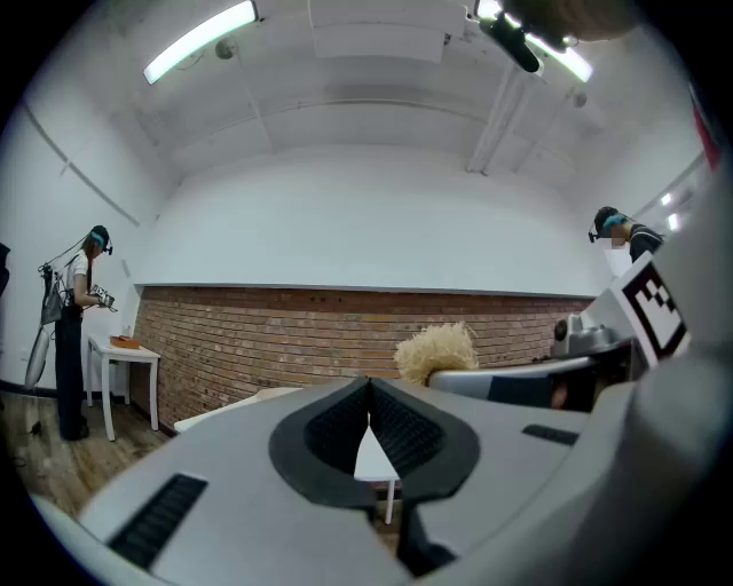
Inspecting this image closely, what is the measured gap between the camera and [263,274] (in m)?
1.072

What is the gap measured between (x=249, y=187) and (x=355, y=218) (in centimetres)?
120.8

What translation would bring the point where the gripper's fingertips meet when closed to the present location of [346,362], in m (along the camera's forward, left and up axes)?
(0.926, 0.134, -0.385)

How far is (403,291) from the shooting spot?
3.613 feet

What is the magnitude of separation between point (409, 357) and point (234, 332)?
1417mm

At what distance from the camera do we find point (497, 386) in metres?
0.073

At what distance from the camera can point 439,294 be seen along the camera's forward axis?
3.888 ft

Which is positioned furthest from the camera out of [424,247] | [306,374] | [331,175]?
[331,175]

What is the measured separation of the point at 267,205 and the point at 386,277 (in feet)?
3.922

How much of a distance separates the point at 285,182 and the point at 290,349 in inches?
57.61

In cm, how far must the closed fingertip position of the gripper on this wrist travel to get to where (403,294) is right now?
110.2

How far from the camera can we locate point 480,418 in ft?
0.161

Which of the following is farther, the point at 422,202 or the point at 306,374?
the point at 422,202

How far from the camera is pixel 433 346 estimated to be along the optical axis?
11.0 centimetres

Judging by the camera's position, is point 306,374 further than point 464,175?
No

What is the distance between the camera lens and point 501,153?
1416mm

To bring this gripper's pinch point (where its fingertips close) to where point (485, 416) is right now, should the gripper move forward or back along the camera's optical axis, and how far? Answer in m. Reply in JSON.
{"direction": "back", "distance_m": 0.060}

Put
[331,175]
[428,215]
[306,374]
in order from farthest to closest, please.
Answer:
[331,175], [428,215], [306,374]

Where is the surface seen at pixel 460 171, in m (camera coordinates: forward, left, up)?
(1.470, -0.996, 1.285)

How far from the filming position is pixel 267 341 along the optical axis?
1067 mm

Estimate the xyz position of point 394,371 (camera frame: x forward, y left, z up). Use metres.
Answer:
(1.019, -0.175, -0.495)

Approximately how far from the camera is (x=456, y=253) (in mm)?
1141

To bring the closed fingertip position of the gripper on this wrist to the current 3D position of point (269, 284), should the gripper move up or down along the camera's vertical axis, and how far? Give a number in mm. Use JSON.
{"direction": "up", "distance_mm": 107}

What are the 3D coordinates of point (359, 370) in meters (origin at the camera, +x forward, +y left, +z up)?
(1.021, 0.047, -0.485)

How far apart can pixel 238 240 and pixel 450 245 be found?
1.628 meters

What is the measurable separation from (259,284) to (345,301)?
59.8cm

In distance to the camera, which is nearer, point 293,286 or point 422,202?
point 293,286
